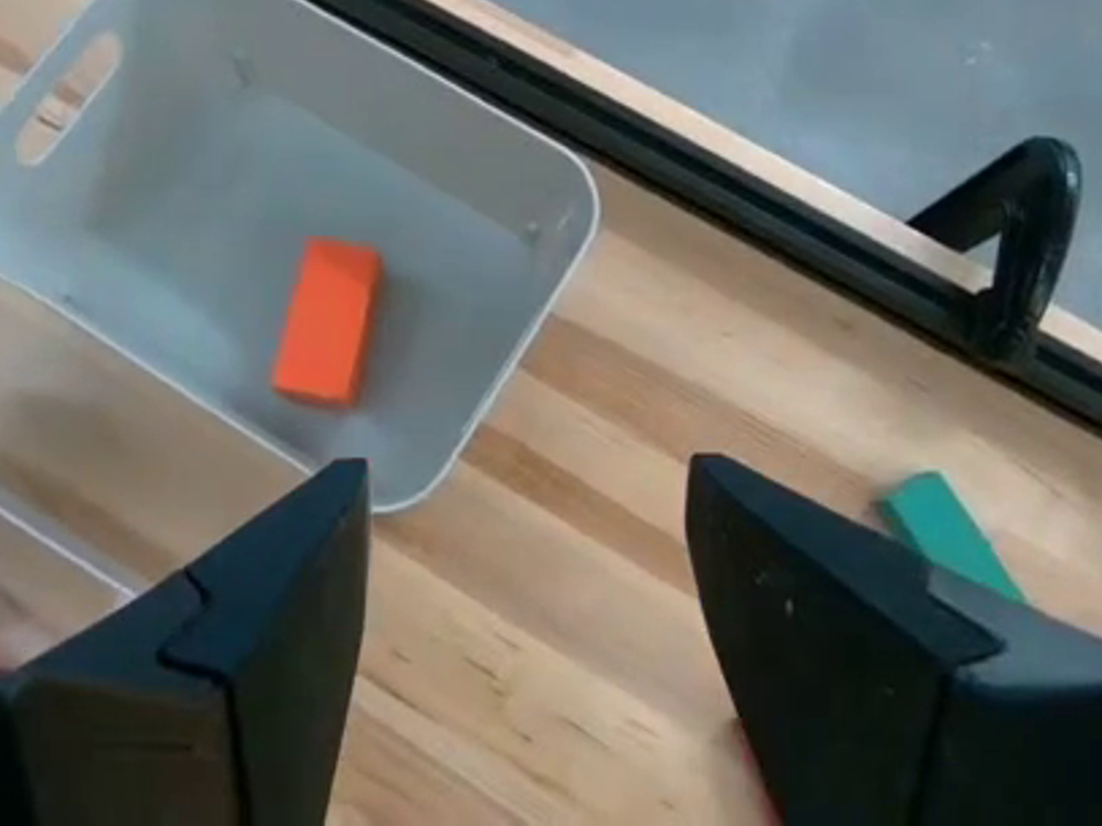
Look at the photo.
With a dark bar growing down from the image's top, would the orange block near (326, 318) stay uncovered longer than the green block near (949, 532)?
No.
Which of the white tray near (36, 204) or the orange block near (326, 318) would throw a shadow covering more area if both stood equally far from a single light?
The white tray.
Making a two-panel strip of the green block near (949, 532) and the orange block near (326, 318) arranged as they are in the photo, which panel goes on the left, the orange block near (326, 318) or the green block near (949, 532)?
The orange block.
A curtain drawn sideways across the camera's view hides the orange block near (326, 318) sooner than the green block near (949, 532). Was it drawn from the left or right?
Left.
